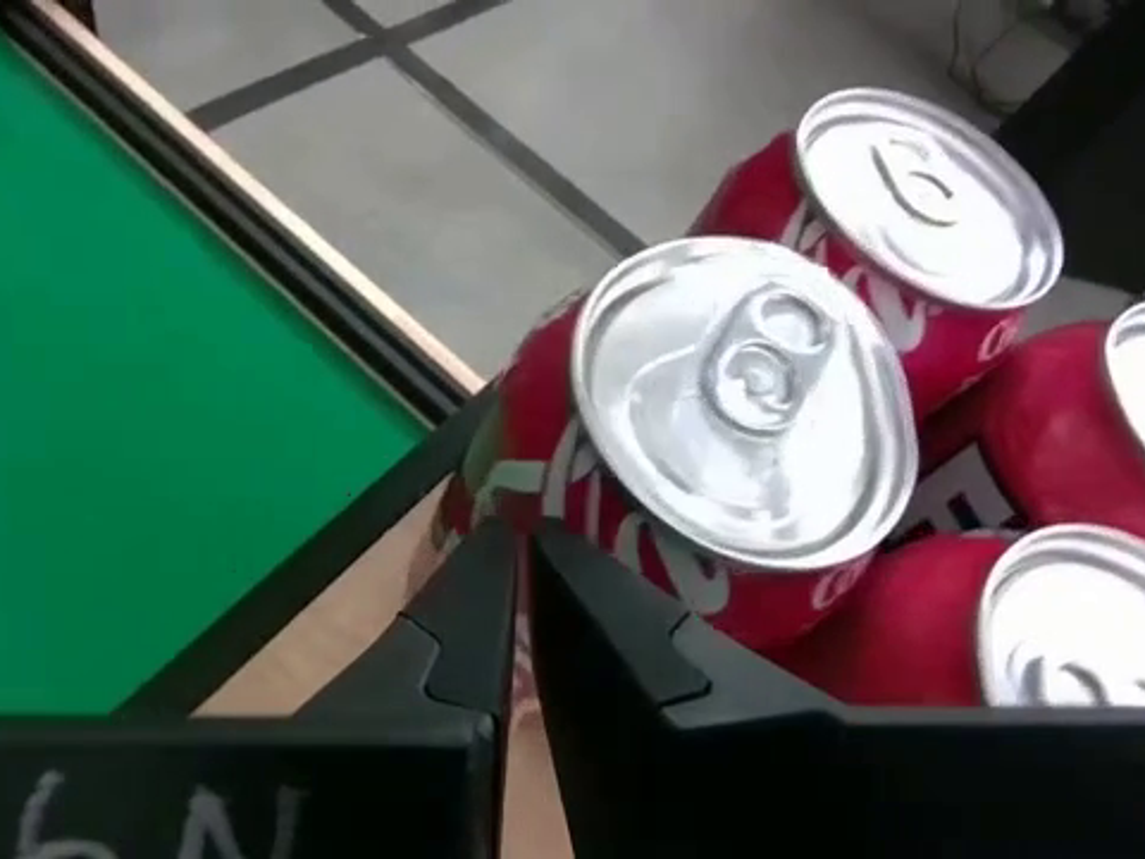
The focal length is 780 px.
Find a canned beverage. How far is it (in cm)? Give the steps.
Pixel: (881, 189)
Endpoints: (781, 135), (1017, 329)
Span in pixels = √((1017 - 781)² + (329 - 135)²) = 306 px
True span ≈ 5.6 cm
Distance from the camera = focal length · true span / span in pixels = 780 · 5.6 / 306 = 14.3 cm
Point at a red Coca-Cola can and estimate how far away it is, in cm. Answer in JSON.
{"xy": [1081, 440], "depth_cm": 13.1}
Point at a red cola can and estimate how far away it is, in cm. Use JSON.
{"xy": [1067, 619], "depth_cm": 10.4}
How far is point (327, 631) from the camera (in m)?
0.20
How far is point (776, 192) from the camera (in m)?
0.14
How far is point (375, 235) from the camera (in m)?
1.55
